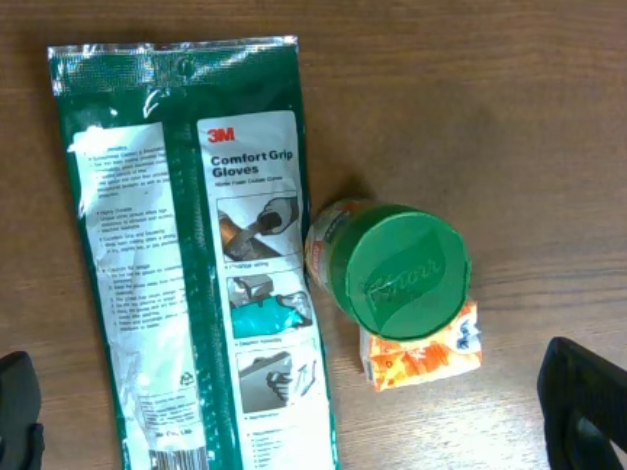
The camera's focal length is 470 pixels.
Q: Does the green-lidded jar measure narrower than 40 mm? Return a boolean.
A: false
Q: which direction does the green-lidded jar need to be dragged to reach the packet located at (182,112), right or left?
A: left
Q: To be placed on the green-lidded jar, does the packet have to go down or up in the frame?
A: down
